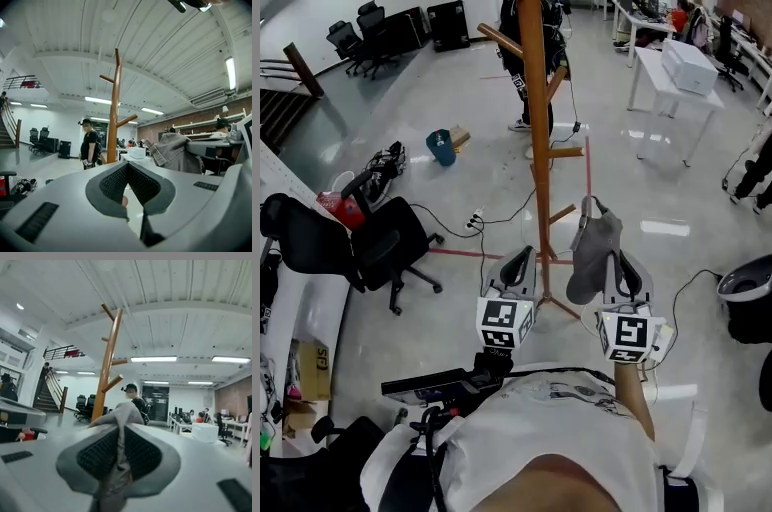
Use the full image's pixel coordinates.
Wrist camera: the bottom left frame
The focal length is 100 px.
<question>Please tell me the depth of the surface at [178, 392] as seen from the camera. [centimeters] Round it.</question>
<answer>Relative to the camera, the surface at [178, 392] sits at a depth of 499 cm.</answer>
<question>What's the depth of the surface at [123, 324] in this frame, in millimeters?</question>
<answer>Looking through the camera, the surface at [123, 324] is about 1878 mm away.</answer>
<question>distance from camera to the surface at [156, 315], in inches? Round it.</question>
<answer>The surface at [156, 315] sits 60 in from the camera.</answer>
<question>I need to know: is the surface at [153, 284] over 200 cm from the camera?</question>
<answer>No.</answer>
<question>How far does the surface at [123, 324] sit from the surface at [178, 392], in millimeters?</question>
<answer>The 3D distance between the surface at [178, 392] and the surface at [123, 324] comes to 4549 mm.</answer>
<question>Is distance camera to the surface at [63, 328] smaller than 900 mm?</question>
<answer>No.</answer>
